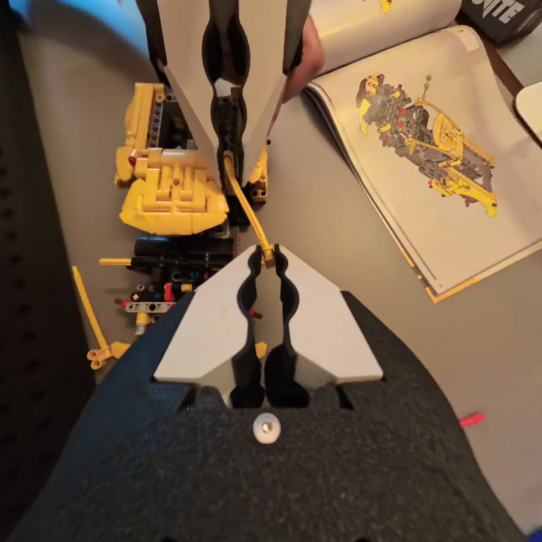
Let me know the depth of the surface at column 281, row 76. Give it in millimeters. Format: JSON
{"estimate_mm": 125}
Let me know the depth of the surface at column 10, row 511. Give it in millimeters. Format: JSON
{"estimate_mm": 147}
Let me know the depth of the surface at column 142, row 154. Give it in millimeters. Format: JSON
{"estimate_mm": 160}
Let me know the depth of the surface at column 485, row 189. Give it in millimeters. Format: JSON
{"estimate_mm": 230}
